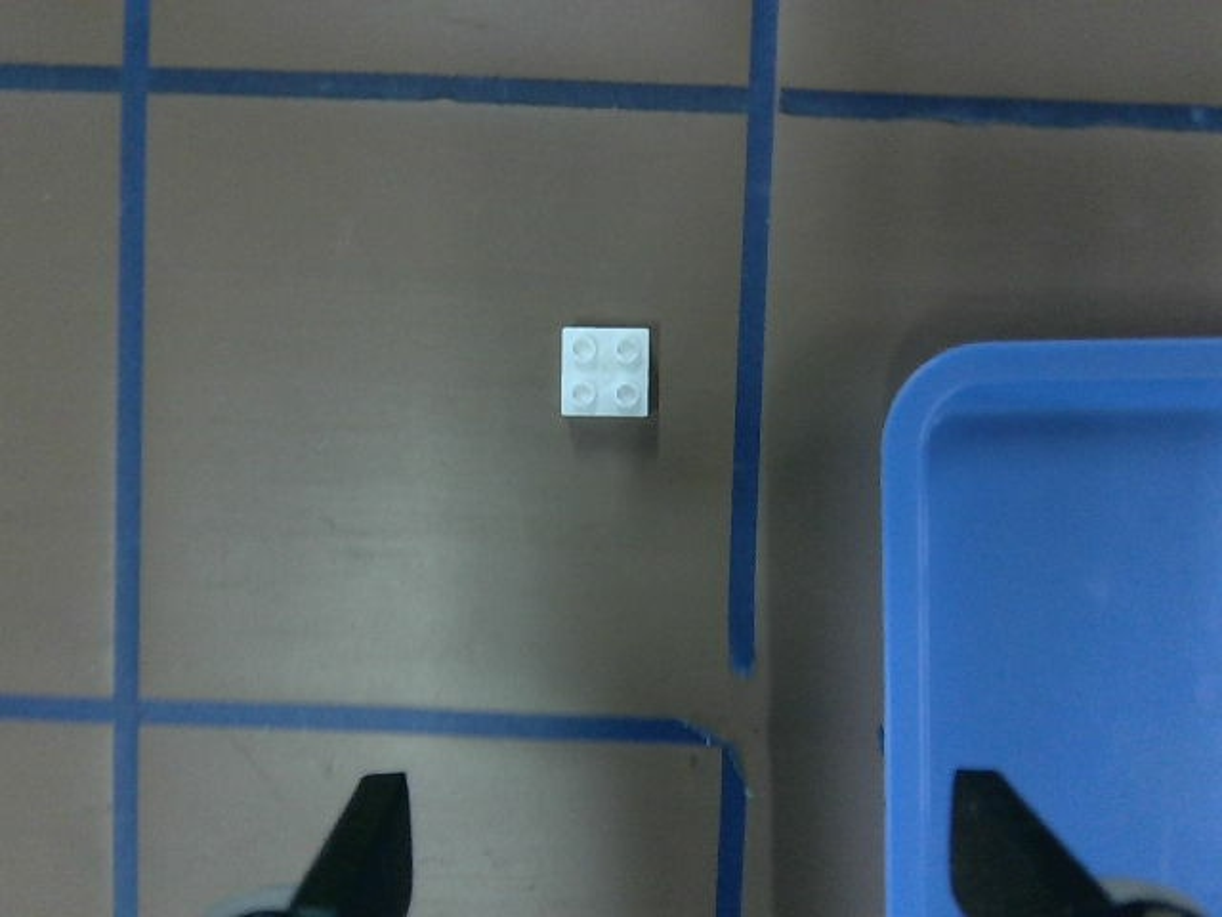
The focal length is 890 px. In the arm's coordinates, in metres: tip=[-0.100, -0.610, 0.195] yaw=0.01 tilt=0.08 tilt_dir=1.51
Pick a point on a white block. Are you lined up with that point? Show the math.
White block: pixel (604, 362)
Spot straight below the gripper: (649, 593)
Gap right in the image ≈ -0.016 m
Gap up in the image ≈ 0.090 m
Image right, in the arm's axes = (cos(yaw), sin(yaw)) = (cos(0.01), sin(0.01)) = (1.000, 0.010)
Image up, in the arm's axes = (-sin(yaw), cos(yaw)) = (-0.010, 1.000)
Move = gap right × image right + gap up × image up = -0.016 × (1.000, 0.010) + 0.090 × (-0.010, 1.000) = (-0.017, 0.090) m
New position = tip + move = (-0.100, -0.610) + (-0.017, 0.090) = (-0.117, -0.520) m
Length of the move = √((-0.017)² + 0.090²) = 0.092 m
Lined up (within 0.02 m)? 0.092 ≥ 0.02, so no
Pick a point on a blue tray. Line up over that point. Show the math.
Blue tray: pixel (1054, 469)
Spot straight below the gripper: (649, 593)
Gap right in the image ≈ 0.157 m
Gap up in the image ≈ 0.046 m
Image right, in the arm's axes = (cos(yaw), sin(yaw)) = (cos(0.01), sin(0.01)) = (1.000, 0.010)
Image up, in the arm's axes = (-sin(yaw), cos(yaw)) = (-0.010, 1.000)
Move = gap right × image right + gap up × image up = 0.157 × (1.000, 0.010) + 0.046 × (-0.010, 1.000) = (0.157, 0.048) m
New position = tip + move = (-0.100, -0.610) + (0.157, 0.048) = (0.057, -0.562) m
Length of the move = √(0.157² + 0.048²) = 0.164 m
Lined up before the move (within 0.02 m)? 0.164 ≥ 0.02, so no
